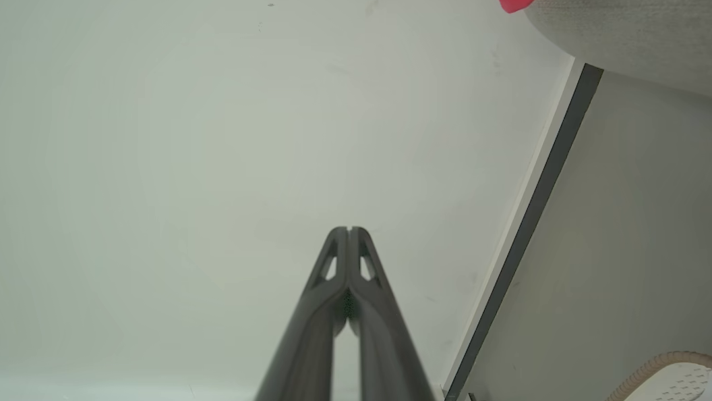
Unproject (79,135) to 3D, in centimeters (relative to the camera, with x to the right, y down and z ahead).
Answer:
(-49.0, -11.6, 57.6)

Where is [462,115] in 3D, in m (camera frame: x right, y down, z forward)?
(0.193, -0.155, 0.613)

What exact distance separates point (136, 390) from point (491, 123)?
1.186 metres

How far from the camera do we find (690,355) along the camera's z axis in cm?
29.0

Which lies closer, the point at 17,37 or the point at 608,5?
the point at 608,5

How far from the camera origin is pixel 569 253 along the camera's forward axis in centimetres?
64.5

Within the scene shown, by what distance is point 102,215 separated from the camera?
65.3 cm

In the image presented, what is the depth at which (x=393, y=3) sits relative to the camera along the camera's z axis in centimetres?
52.1

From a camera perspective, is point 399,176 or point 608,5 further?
point 399,176

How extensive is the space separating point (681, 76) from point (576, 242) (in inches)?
19.32

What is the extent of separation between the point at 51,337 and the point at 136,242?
1.392ft

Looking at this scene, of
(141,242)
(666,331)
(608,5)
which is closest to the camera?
(608,5)

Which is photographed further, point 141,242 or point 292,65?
point 141,242

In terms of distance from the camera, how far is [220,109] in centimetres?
57.7

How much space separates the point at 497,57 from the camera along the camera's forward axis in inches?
22.36

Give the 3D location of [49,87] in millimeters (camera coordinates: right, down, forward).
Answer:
(-508, -188, 535)

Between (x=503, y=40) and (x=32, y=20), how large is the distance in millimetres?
740

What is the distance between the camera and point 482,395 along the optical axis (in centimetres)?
89.1

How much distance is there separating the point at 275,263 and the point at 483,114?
53.0 centimetres

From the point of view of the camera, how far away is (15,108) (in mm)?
543

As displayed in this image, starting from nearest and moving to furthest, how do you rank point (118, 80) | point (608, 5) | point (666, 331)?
point (608, 5)
point (666, 331)
point (118, 80)

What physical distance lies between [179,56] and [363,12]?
0.984ft

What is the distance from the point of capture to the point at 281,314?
2.705 ft
